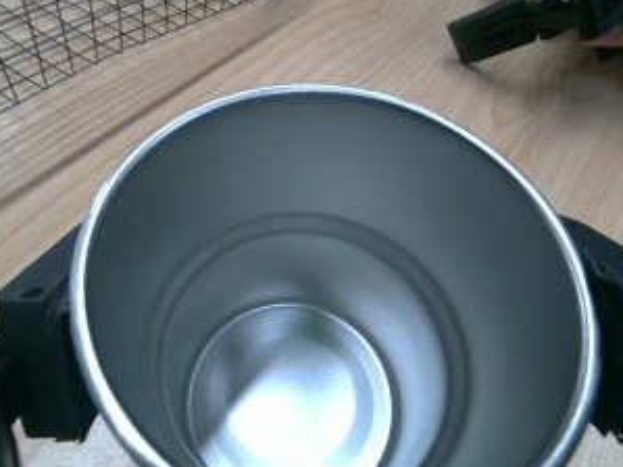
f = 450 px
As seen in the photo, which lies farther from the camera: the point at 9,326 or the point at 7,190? The point at 7,190.
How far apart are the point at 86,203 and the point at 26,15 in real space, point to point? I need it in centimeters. Roughly 12.8 cm.
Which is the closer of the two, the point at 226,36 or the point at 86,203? The point at 86,203.
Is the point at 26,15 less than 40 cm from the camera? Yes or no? Yes.
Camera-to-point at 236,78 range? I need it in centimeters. Roughly 22.2 cm.
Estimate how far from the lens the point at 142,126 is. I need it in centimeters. Roughly 19.5 cm.
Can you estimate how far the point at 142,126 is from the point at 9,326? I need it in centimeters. Roughly 14.7 cm.
